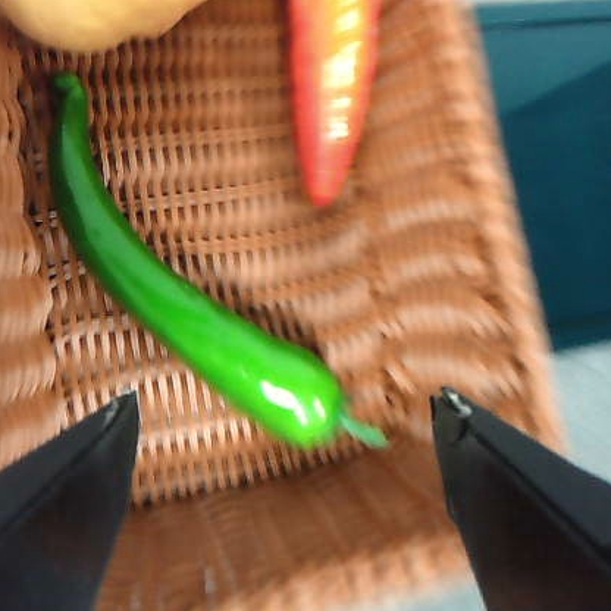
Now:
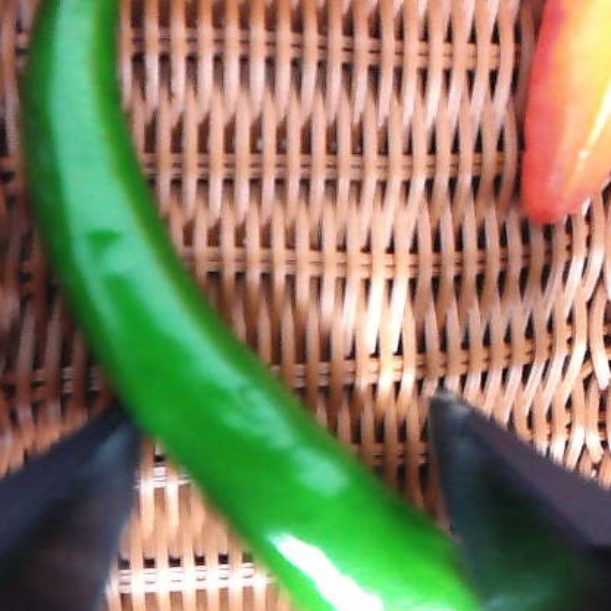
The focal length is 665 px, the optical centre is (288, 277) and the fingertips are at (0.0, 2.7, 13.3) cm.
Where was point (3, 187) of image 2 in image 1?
[37, 230]
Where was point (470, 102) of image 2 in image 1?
[274, 153]
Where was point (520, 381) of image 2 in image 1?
[338, 297]
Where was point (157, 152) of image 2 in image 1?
[113, 201]
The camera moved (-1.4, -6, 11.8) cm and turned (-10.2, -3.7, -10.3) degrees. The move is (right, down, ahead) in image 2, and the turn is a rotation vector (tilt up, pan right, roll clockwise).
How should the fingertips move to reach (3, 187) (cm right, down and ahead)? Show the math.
Same point in image 1: (37, 230)
Lens distortion: small
Corrected for the turn = (37, 230) rotated by (10.2, 3.7, 10.3) degrees = (100, 70)
Disparity in y = 70 - 187 = -117 px
Pixels from centre = 70 - 277 = -207 px
Depth = (focal length * move down - pixels from centre * move ahead) / disparity = (665 * (-6) - (-207) * 11.8) / (-117) = (-3990 - (-2442.6)) / (-117) = -1547.4 / (-117) = 13.2 cm
Right of the camera = (x - centre x) * depth / focal length = (3 - 288) * 13.2 / 665 = -5.7 cm
Down from the camera = (y - centre y) * depth / focal length = (187 - 277) * 13.2 / 665 = -1.8 cm
Offset = (right, down, depth) - fingertips = (-5.7, -1.8, 13.2) - (0.0, 2.7, 13.3) = (-5.7, -4.5, -0.1) cm
Between the fingers? no
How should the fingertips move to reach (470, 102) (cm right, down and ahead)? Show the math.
Same point in image 1: (274, 153)
Lens distortion: small
Corrected for the turn = (274, 153) rotated by (10.2, 3.7, 10.3) degrees = (352, 29)
Disparity in x = 352 - 470 = -118 px
Pixels from centre = 352 - 288 = 64 px
Depth = (focal length * move right - pixels from centre * move ahead) / disparity = (665 * (-1.4) - 64 * 11.8) / (-118) = (-931 - 755.2) / (-118) = -1686.2 / (-118) = 14.3 cm
Right of the camera = (x - centre x) * depth / focal length = (470 - 288) * 14.3 / 665 = 3.9 cm
Down from the camera = (y - centre y) * depth / focal length = (102 - 277) * 14.3 / 665 = -3.8 cm
Offset = (right, down, depth) - fingertips = (3.9, -3.8, 14.3) - (0.0, 2.7, 13.3) = (3.9, -6.5, 1.0) cm
Between the fingers? no
